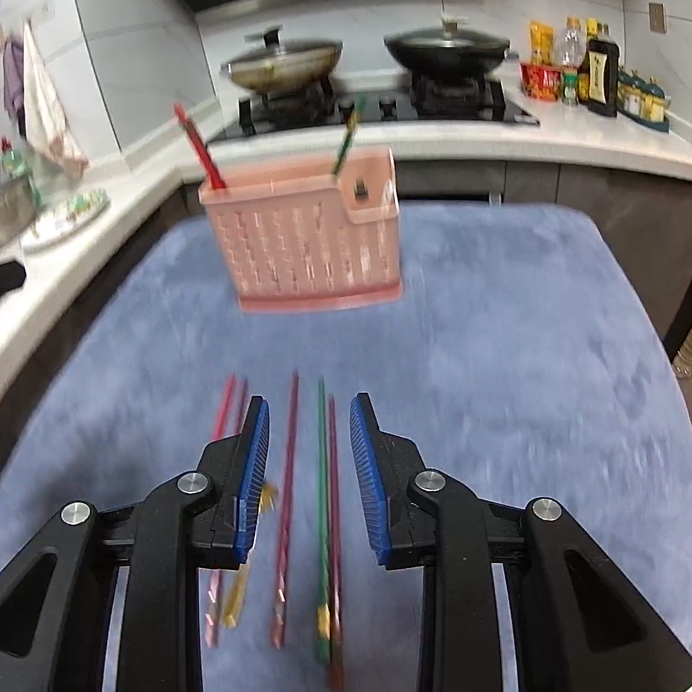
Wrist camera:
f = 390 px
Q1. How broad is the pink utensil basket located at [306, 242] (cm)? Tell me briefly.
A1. Close to 18 cm.

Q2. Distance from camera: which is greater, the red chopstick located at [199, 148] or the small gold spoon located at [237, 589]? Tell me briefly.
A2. the red chopstick

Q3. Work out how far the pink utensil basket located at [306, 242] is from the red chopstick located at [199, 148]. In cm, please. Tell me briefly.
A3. Around 15 cm.

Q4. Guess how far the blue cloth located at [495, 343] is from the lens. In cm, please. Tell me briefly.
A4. That's 34 cm.

